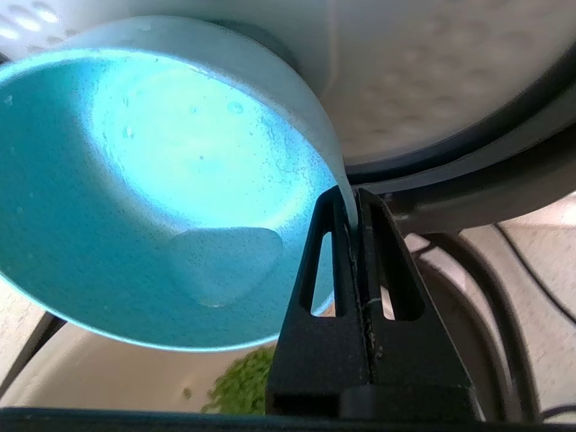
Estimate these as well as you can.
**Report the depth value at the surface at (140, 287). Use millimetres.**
That's 159 millimetres.

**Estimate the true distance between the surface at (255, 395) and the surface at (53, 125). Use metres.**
Roughly 0.226 metres in a straight line.

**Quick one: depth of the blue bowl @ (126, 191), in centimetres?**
16.3 centimetres from the camera.

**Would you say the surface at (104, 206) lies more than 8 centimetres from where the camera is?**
Yes

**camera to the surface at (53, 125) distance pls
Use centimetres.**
13.2 centimetres, roughly.

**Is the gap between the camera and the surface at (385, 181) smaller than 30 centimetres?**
Yes

